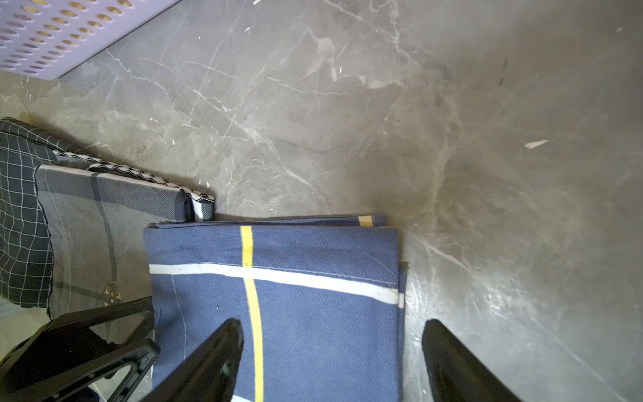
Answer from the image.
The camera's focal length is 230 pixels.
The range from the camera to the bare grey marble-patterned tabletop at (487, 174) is 11.7 cm.
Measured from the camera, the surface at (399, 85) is 12.9 cm away.
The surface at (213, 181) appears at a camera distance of 19.2 cm.
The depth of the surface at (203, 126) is 19.0 cm.
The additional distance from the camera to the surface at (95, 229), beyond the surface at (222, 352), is 16.7 cm.
